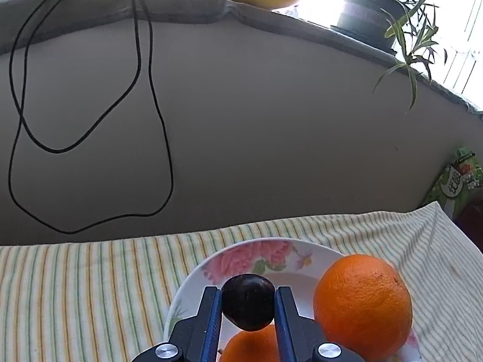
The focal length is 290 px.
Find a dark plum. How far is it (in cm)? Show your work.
Position in the image: (248, 301)
Edges: (248, 273), (248, 331)
Size in the image = 331 - 273 = 58 px
True size ~ 2.5 cm
Depth = focal length * true size / size in the image = 290 * 2.5 / 58 = 12.5 cm
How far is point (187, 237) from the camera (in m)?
0.247
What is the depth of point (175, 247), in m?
0.235
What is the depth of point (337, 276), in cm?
16.5
